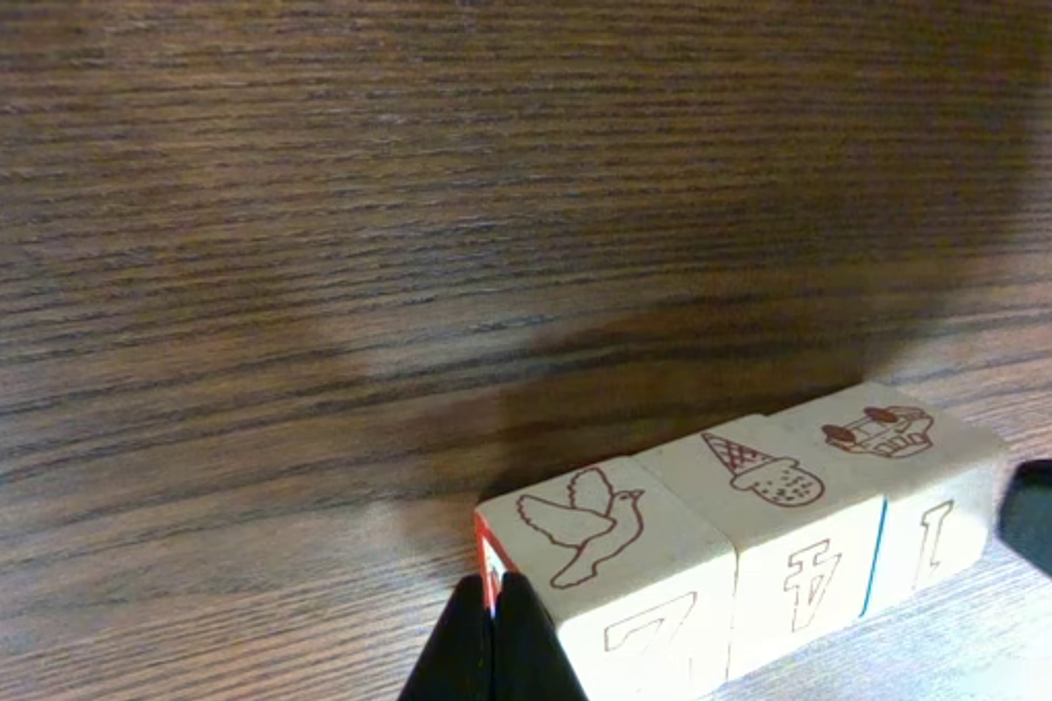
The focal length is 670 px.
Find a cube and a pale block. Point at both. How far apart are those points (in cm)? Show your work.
Cube: at (628, 565), depth ≈ 9.6 cm
Pale block: at (789, 504), depth ≈ 10.7 cm
Offset across the image ≈ 2.9 cm
Depth offset = 10.7 − 9.6 = 1.1 cm
Distance = √(offset across the image² + depth offset²) = √(2.9² + 1.1²) = 3.1 cm
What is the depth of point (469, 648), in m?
0.071
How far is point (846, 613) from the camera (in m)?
0.115
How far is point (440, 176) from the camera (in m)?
0.091
